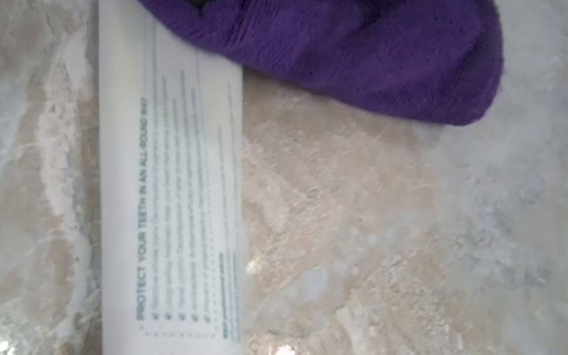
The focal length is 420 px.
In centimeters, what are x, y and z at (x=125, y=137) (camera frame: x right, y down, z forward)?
(-3.9, -1.0, 10.1)

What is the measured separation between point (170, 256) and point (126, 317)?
0.02 meters

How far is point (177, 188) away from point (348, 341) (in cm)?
6.7

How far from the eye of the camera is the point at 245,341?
0.11 m

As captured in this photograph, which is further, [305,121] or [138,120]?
[305,121]

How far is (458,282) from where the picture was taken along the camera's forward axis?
156mm

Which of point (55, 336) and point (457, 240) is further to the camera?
point (457, 240)

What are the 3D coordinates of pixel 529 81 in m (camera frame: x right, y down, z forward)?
(0.096, -0.034, 0.213)

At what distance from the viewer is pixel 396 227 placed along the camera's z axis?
0.15m

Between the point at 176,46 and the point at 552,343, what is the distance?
0.15m

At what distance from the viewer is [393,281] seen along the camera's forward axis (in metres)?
0.14

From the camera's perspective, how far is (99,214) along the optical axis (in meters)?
0.10

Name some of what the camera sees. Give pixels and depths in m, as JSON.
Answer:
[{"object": "cloth", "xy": [359, 17], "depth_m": 0.150}]

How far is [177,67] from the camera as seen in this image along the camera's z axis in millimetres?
117

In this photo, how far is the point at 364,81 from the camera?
15.1 centimetres

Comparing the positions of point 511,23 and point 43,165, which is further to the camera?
point 511,23

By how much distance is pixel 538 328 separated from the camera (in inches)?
6.50

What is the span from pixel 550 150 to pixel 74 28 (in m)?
0.19
